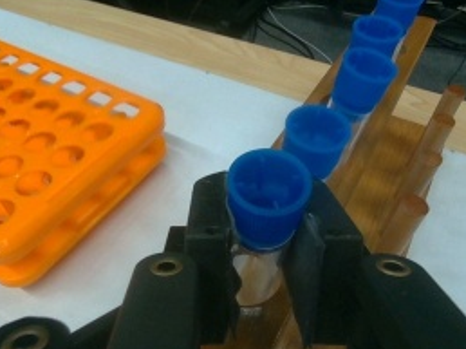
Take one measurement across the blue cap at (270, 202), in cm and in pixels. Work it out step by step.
Real span ≈ 2.1 cm
Opposite edges: (270, 149), (270, 248)
Span in the image = 248 - 149 = 99 px
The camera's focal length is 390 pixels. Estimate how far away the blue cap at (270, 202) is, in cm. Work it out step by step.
Distance = focal length * real span / span in the image = 390 * 2.1 / 99 = 8.3 cm
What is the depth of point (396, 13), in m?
0.148
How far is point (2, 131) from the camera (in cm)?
22.3
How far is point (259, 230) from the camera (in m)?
0.079
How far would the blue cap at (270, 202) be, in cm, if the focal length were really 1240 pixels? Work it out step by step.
Distance = focal length * real span / span in the image = 1240 * 2.1 / 99 = 26.3 cm
